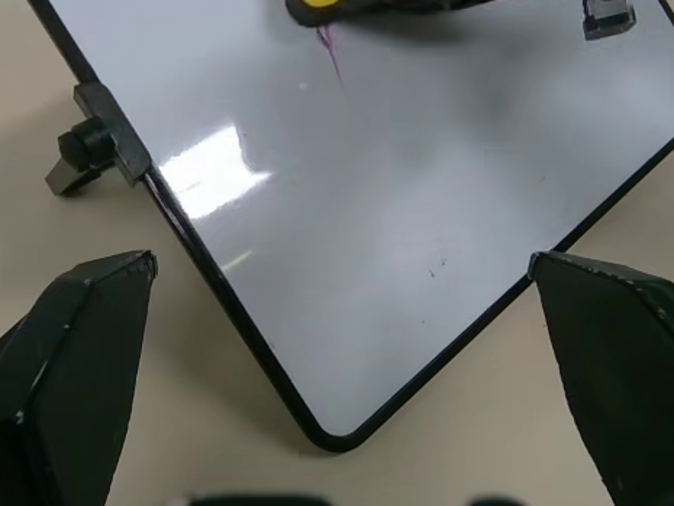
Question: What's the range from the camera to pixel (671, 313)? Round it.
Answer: Along the camera's viewing axis, pixel (671, 313) is 3 in out.

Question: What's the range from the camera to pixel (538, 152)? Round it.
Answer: Along the camera's viewing axis, pixel (538, 152) is 9 in out.

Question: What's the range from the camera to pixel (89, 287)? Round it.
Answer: Along the camera's viewing axis, pixel (89, 287) is 3 in out.

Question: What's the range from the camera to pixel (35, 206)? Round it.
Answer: Along the camera's viewing axis, pixel (35, 206) is 9 in out.

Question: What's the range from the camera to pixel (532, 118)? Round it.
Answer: Along the camera's viewing axis, pixel (532, 118) is 9 in out.

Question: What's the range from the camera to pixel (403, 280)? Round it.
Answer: Along the camera's viewing axis, pixel (403, 280) is 8 in out.

